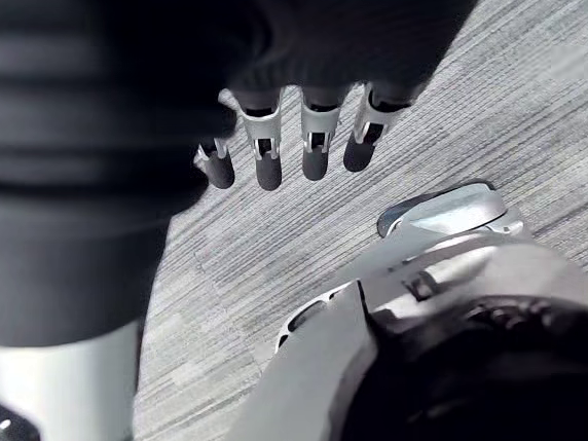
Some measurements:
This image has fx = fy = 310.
(1) Which has more distance from the camera: the point at [388, 11] or the point at [264, 105]?
Solution: The point at [264, 105]
(2) Between the point at [565, 243] and the point at [196, 309], how far is it, in cm? Round it. Write numbers in words.
Solution: Sixty-four centimetres
(3) How far off is the point at [567, 105] from the point at [487, 266], in cm? Round it. Write numbers in words.
Solution: Fifty-one centimetres
(4) Nearer to camera: the point at [196, 309], or the point at [565, 243]?
Solution: The point at [565, 243]
